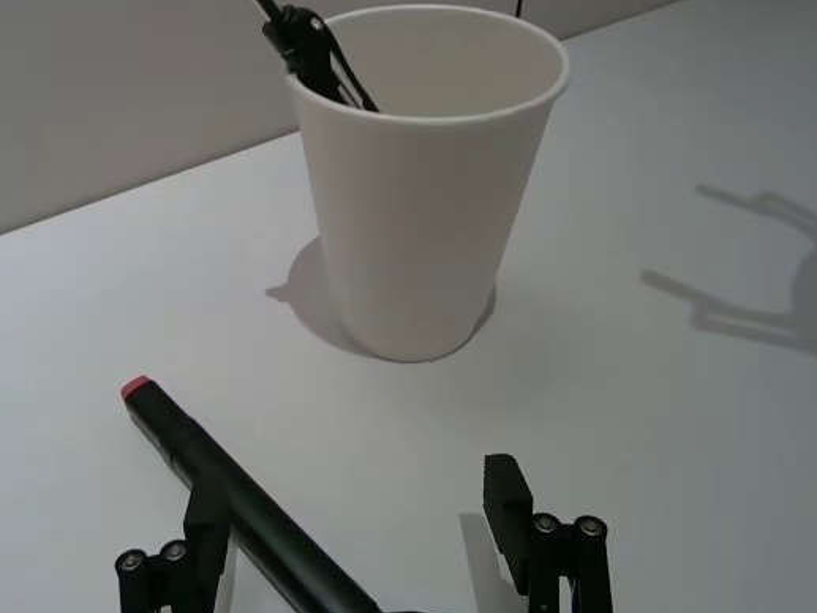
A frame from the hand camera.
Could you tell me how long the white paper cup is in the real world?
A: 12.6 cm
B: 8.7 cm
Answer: A: 12.6 cm
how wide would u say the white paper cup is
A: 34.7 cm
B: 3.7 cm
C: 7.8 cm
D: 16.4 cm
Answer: C: 7.8 cm
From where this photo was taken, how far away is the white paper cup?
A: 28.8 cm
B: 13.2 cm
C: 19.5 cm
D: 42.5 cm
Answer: C: 19.5 cm
